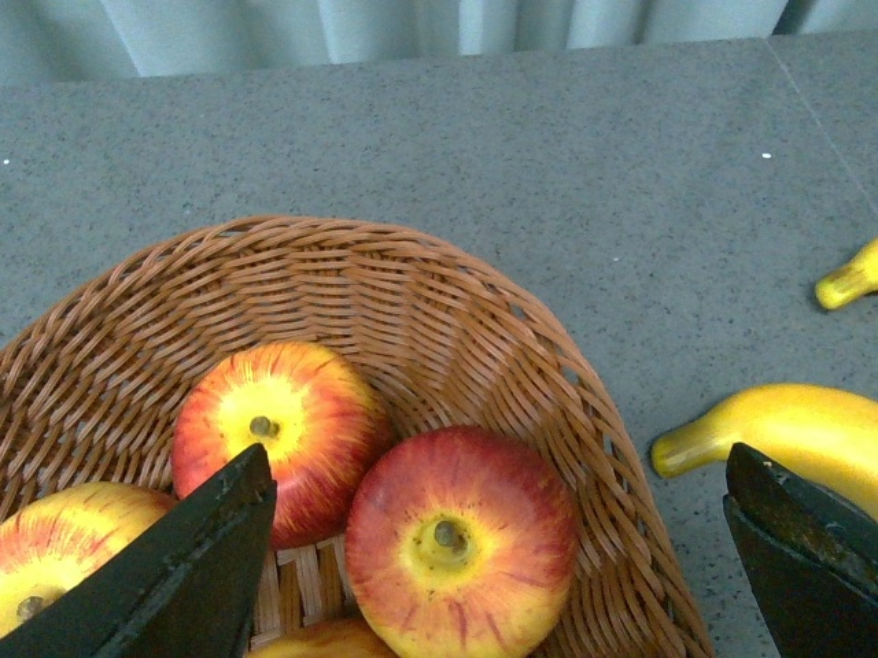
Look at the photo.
For the fingertips to be even with the apple basket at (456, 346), the arm must advance 12 cm.
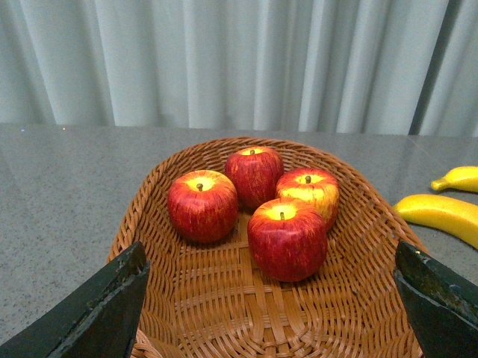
For the fingertips to be even with the yellow banana at (452, 215), the arm must advance 19 cm.
